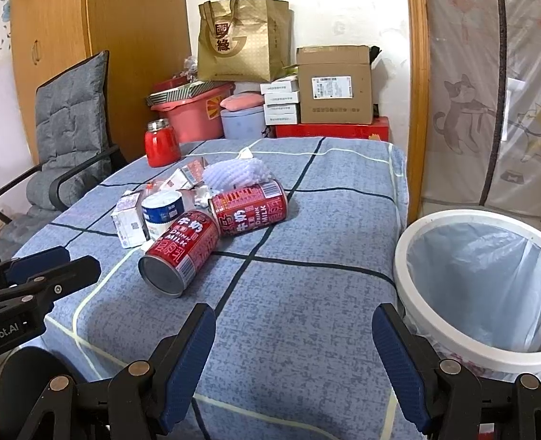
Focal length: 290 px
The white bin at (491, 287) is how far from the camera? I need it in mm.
The white bin at (491, 287) sits about 311 millimetres away.
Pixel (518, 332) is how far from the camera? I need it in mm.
Pixel (518, 332) sits about 261 millimetres away.
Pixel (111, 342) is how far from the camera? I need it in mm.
Pixel (111, 342) sits about 224 millimetres away.
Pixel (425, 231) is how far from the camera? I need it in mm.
Pixel (425, 231) sits about 316 millimetres away.
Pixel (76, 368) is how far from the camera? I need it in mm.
Pixel (76, 368) sits about 288 millimetres away.
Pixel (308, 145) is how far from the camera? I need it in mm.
Pixel (308, 145) sits about 613 millimetres away.
